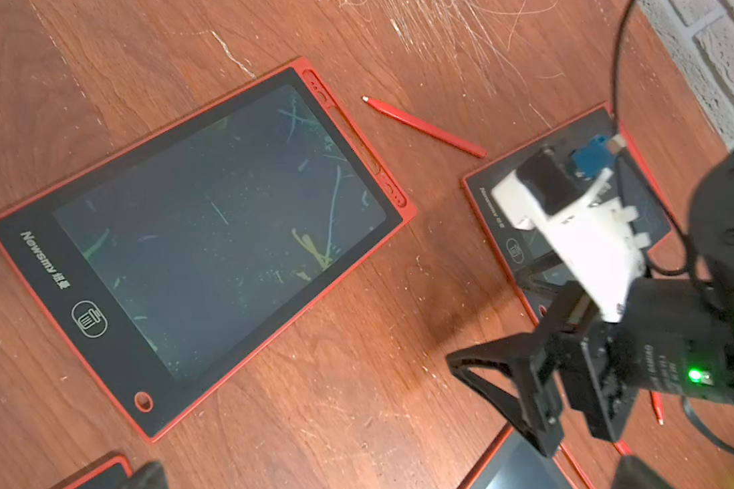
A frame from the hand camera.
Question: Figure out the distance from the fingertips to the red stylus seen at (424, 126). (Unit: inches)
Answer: 11.7

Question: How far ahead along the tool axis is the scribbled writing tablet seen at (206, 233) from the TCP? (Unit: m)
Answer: 0.186

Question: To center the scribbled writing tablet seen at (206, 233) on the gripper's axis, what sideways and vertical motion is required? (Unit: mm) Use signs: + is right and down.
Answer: (-119, 49)

